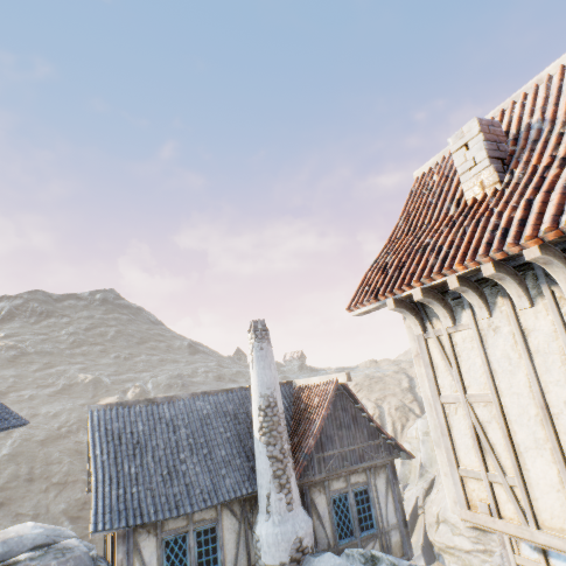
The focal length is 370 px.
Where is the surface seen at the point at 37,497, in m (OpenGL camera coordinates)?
(-22.22, -19.35, -33.18)

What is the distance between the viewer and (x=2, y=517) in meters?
29.6

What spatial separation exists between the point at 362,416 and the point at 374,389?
49.8 metres

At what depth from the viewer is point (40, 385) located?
60136 millimetres

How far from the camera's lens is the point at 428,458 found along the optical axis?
3805 cm

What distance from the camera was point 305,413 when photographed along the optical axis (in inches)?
534

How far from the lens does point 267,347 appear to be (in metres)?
12.2

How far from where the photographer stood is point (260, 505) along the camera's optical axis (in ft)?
36.3

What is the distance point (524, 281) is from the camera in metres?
4.30

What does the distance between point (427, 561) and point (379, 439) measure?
23483mm

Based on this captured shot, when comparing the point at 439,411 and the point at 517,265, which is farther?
the point at 439,411

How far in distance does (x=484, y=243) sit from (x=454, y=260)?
453 mm

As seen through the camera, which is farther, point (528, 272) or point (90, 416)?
point (90, 416)

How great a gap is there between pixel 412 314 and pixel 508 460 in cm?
203

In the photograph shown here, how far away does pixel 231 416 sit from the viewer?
13461 mm

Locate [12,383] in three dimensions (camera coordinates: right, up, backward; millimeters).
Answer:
(-44403, -16370, -59079)

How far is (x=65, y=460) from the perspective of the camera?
38.8m

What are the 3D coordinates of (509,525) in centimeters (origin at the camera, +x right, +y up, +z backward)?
(256, -277, -455)

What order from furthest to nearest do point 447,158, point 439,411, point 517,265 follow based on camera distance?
point 447,158 → point 439,411 → point 517,265

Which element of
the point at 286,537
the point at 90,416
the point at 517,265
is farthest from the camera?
the point at 90,416

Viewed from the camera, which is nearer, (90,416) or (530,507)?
(530,507)

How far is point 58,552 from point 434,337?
12171 millimetres

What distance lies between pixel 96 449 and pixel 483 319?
36.3 ft
